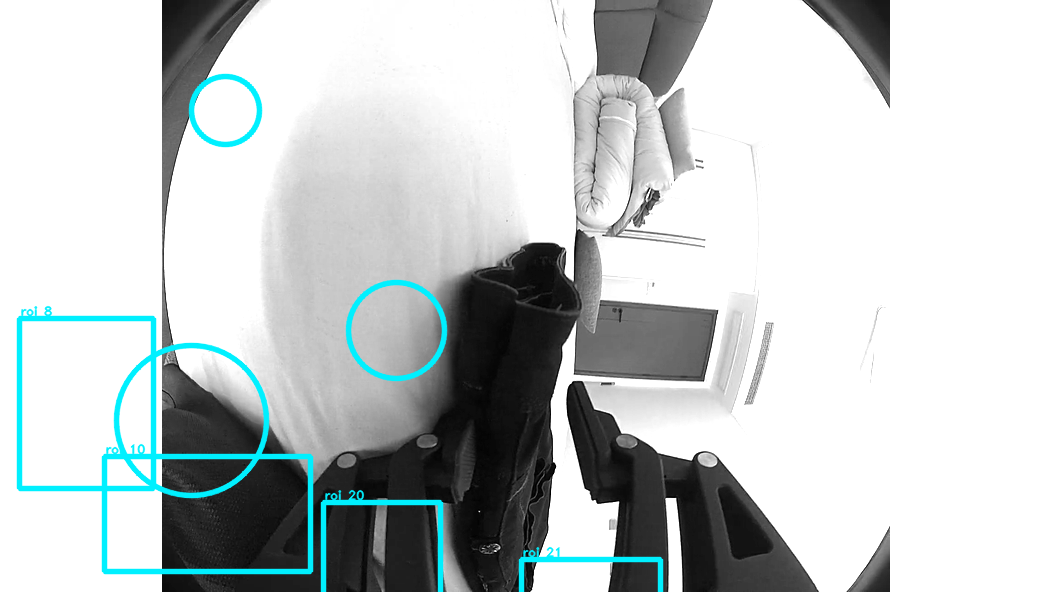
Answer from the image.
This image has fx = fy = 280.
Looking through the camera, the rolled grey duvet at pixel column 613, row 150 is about 875 millimeters away.
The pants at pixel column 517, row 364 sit 97 millimeters from the camera.
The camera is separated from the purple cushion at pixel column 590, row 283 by 1184 millimeters.
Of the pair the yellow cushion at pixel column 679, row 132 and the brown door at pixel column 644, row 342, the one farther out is the brown door.
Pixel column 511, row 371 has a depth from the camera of 98 millimeters.
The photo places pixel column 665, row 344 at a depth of 3281 millimeters.
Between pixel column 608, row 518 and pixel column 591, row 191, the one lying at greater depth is pixel column 608, row 518.
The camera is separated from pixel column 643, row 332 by 3333 millimeters.
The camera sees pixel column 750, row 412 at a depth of 2533 millimeters.
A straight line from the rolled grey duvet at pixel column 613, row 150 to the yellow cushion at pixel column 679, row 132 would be 333 millimeters long.
